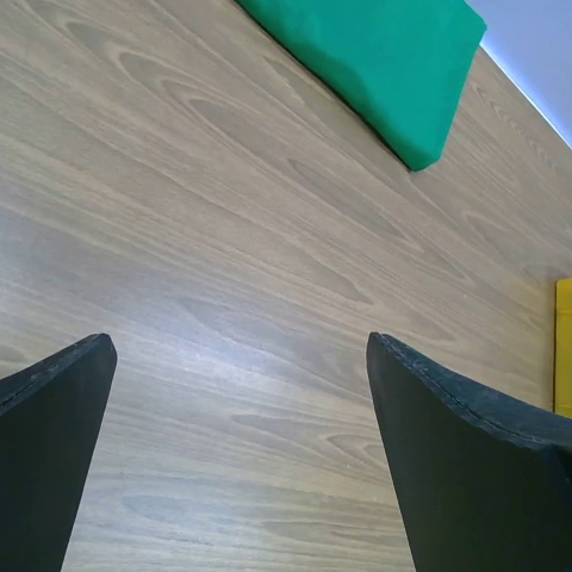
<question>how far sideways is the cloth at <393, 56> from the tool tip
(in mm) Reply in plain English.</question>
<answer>That's 136 mm to the right.</answer>
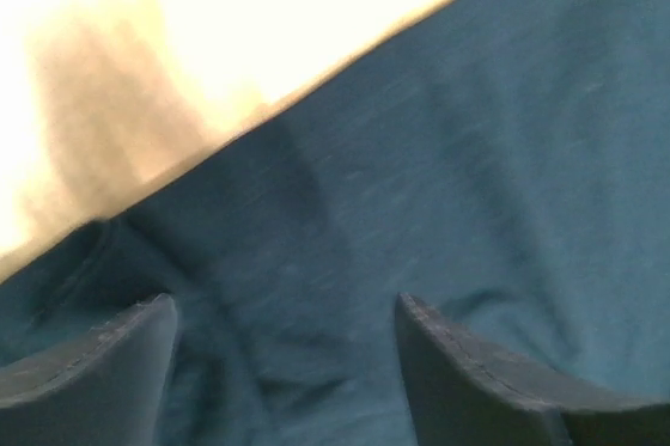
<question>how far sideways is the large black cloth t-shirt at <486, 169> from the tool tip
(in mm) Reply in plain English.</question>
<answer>That's 81 mm to the right.</answer>
